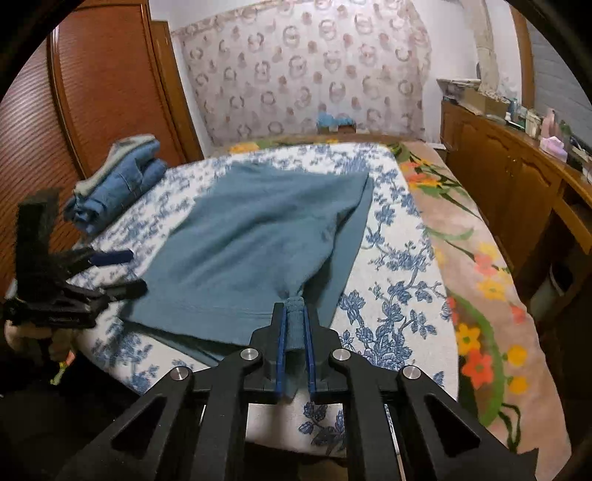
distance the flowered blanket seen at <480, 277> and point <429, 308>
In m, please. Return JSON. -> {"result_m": 0.488}
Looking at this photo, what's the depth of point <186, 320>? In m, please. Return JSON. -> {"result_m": 0.179}
